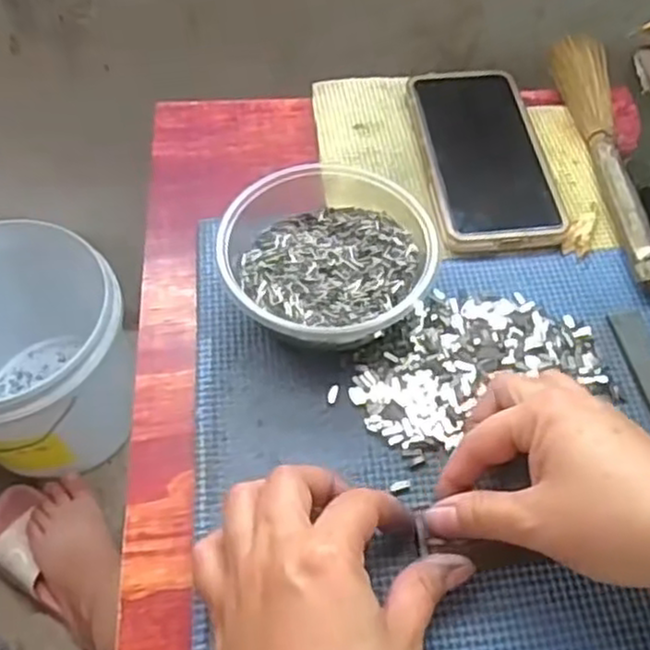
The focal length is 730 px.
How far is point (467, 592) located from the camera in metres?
0.326

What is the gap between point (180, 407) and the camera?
0.394 m

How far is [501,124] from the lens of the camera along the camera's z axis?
1.612ft

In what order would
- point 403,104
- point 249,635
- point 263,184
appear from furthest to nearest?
point 403,104
point 263,184
point 249,635

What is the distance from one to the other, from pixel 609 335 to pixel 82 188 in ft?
2.185

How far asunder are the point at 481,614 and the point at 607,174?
285mm

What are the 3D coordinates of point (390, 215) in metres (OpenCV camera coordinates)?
(0.037, -0.063, 0.415)

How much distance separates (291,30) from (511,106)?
267 millimetres

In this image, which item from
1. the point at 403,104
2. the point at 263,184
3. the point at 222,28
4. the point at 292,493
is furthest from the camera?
the point at 222,28

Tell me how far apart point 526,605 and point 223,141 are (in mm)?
348

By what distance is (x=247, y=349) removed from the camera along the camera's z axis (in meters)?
0.398

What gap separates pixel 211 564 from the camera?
316mm

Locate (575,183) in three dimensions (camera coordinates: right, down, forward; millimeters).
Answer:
(164, -93, 474)

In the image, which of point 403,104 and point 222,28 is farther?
point 222,28

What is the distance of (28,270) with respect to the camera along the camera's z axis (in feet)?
3.685

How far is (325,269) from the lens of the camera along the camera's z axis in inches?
15.72

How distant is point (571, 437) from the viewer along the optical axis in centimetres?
28.5

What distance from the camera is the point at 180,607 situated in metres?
0.334

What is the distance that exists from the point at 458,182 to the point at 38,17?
478 mm

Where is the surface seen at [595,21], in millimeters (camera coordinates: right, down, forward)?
(243, -273, 645)

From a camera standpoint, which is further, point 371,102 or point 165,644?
point 371,102

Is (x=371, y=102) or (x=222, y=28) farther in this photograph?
(x=222, y=28)

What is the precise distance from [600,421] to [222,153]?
319mm
